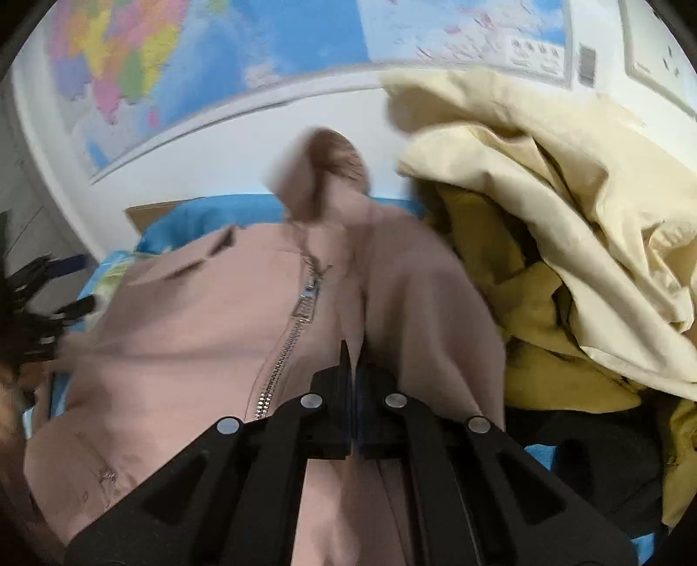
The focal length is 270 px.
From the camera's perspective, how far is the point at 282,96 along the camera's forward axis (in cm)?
18.9

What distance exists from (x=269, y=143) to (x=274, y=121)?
2.6 centimetres

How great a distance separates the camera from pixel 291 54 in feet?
0.507

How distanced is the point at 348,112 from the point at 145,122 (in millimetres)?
311

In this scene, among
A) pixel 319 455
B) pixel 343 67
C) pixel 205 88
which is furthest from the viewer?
pixel 205 88

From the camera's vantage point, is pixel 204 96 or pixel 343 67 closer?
pixel 343 67

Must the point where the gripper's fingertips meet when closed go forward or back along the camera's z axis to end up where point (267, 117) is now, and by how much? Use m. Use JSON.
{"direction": "forward", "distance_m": 0.080}

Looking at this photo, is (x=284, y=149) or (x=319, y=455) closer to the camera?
(x=319, y=455)

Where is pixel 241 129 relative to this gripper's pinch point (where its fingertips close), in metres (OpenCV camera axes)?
(-0.110, -0.194, 0.098)

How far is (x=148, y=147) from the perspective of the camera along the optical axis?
0.288 metres

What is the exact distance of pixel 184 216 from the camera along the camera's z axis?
0.351 metres

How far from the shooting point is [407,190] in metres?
0.221

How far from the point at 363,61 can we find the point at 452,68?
0.065 m

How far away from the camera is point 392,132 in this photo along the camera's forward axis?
0.612 ft

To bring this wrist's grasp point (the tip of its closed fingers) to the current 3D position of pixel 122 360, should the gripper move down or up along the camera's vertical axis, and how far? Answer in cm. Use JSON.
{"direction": "down", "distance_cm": 3.0}

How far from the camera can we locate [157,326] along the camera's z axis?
0.600 feet

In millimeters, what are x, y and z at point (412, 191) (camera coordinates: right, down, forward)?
(56, -80, 220)

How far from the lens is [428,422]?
0.066 meters

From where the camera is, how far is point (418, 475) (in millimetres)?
48

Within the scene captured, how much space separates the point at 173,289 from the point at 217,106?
0.190 meters

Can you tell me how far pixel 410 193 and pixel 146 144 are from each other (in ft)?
1.283

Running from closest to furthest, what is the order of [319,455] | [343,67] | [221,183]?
1. [319,455]
2. [343,67]
3. [221,183]

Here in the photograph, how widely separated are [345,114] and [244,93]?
0.344ft

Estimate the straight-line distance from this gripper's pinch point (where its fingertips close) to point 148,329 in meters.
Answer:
0.179

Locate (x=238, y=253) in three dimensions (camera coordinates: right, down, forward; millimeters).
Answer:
(-93, -26, 215)

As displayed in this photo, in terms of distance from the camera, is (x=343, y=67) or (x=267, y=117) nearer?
(x=343, y=67)

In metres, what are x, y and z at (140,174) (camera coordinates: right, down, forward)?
(-0.371, -0.195, 0.346)
